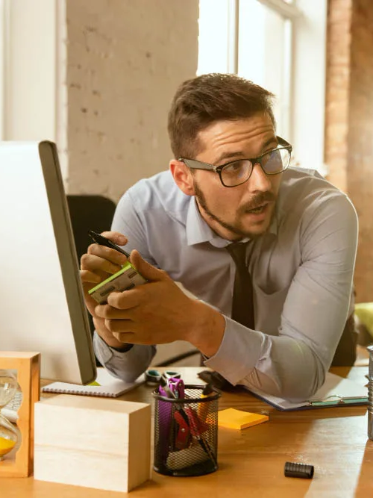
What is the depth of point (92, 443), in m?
0.86
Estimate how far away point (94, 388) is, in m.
1.37
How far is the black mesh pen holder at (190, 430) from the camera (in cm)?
91.5
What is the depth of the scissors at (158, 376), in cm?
147.1
